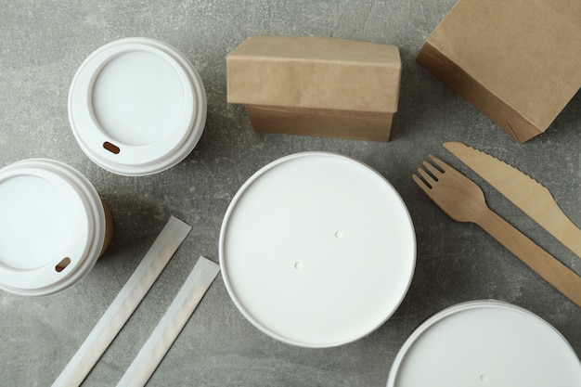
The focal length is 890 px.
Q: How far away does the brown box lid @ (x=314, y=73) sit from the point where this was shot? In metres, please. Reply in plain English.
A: I'd estimate 0.576 m.
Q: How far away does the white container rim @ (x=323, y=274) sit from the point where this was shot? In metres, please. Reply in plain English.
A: I'd estimate 0.607 m.
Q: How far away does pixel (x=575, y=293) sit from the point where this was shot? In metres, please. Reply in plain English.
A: I'd estimate 0.660 m.
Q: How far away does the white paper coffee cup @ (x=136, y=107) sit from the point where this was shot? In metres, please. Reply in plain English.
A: I'd estimate 0.630 m.
